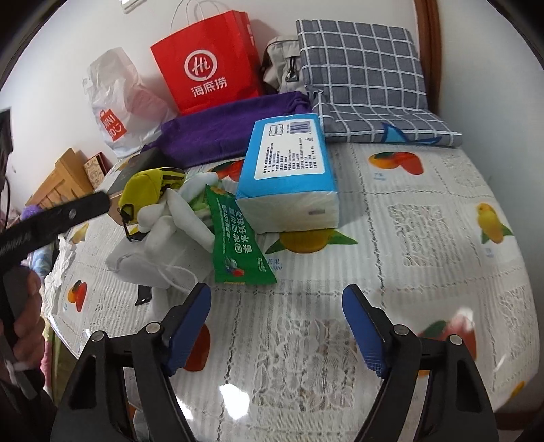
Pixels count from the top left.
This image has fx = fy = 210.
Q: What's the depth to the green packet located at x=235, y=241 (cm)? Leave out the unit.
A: 19.2
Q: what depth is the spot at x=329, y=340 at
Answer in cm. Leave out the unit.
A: 14.4
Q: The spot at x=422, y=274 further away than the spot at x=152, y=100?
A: no
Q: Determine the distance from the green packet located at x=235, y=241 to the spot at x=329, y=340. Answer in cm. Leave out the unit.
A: 12.0
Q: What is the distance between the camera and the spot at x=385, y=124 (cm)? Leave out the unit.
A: 26.5
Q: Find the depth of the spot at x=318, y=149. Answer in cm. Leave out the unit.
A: 19.7
